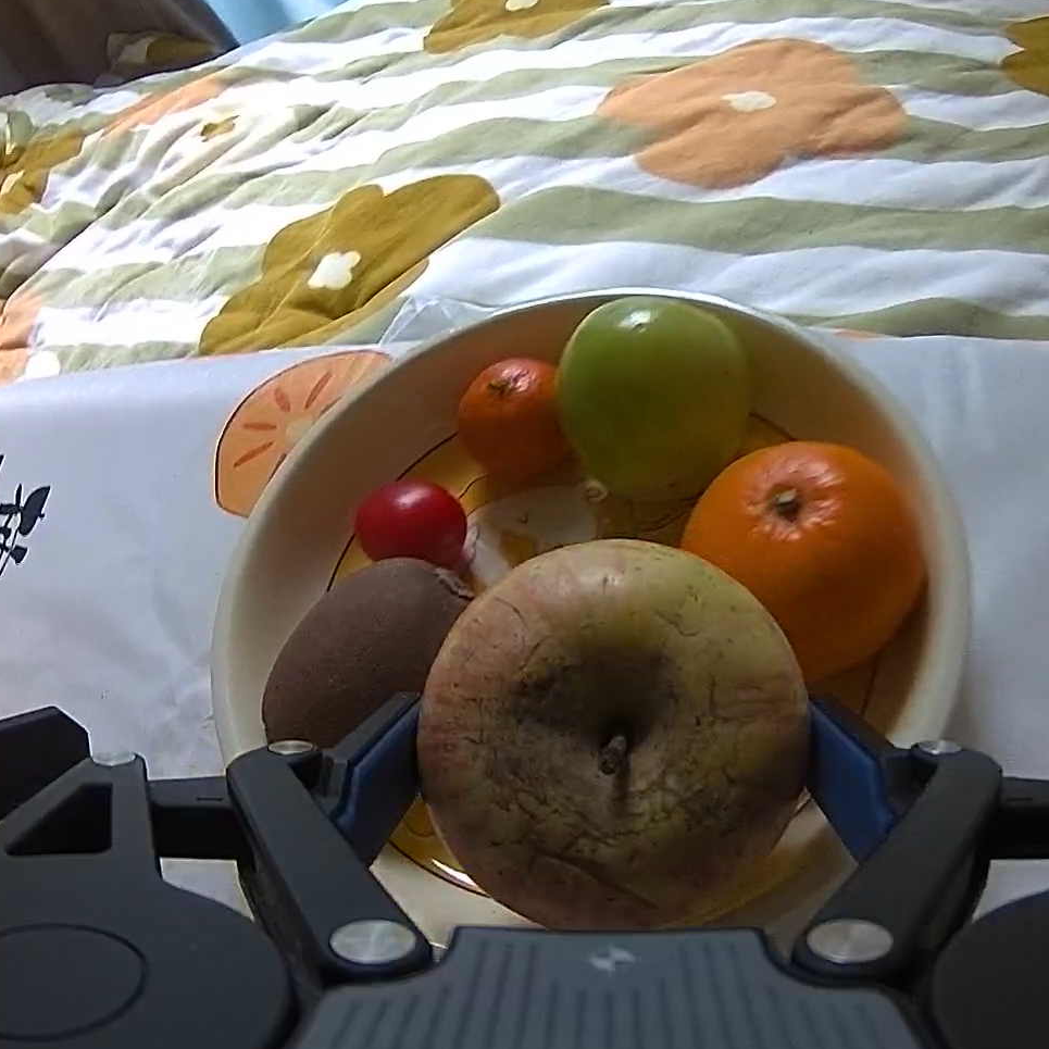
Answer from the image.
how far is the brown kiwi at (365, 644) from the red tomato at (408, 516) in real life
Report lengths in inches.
2

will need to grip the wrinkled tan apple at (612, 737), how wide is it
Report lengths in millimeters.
60

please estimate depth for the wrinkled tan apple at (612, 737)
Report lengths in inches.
5

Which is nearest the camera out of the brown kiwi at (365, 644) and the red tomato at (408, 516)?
brown kiwi

